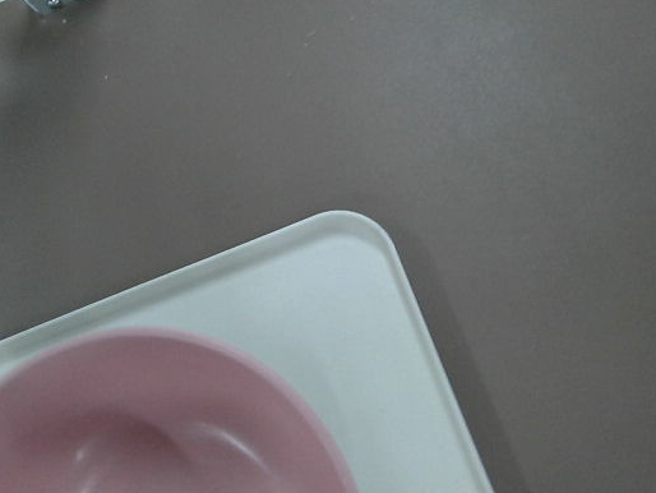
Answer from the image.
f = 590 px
Question: Verify: the spot at pixel (486,128) has smaller depth from the camera than the spot at pixel (591,388). Answer yes or no.
Answer: No.

Question: Verify: the spot at pixel (337,409) has smaller depth from the camera than the spot at pixel (67,1). Answer yes or no.
Answer: Yes.

Question: Verify: the spot at pixel (285,451) has smaller depth from the camera than the spot at pixel (130,271). Answer yes or no.
Answer: Yes.

